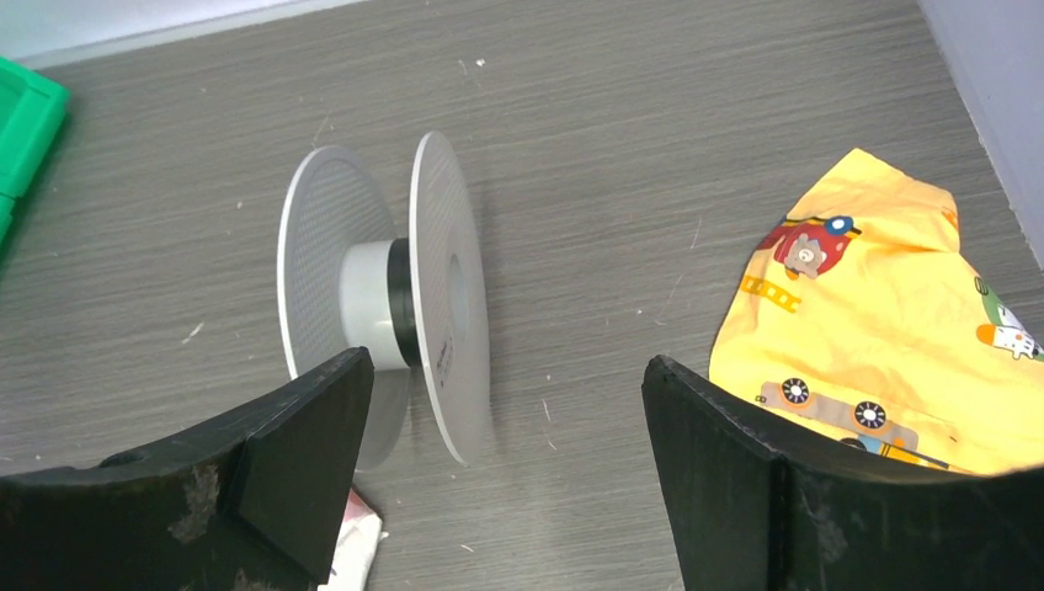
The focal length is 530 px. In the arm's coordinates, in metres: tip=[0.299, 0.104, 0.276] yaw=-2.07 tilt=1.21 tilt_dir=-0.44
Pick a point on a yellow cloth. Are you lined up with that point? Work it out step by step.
Yellow cloth: at (875, 345)
Spot straight below the gripper: (559, 441)
Offset right in the picture ~ 0.218 m
Offset up in the picture ~ 0.057 m
Picture right, in the arm's axes = (cos(yaw), sin(yaw)) = (cos(-2.07), sin(-2.07)) = (-0.479, -0.878)
Picture up, in the arm's axes = (-sin(yaw), cos(yaw)) = (0.878, -0.479)
Move = offset right * picture right + offset up * picture up = 0.218 * (-0.479, -0.878) + 0.057 * (0.878, -0.479) = (-0.054, -0.219) m
Target = tip + move = (0.299, 0.104) + (-0.054, -0.219) = (0.245, -0.115) m
Distance to move = sqrt((-0.054)**2 + (-0.219)**2) = 0.226 m
Lined up (within 0.02 m)? 0.226 >= 0.02, so no
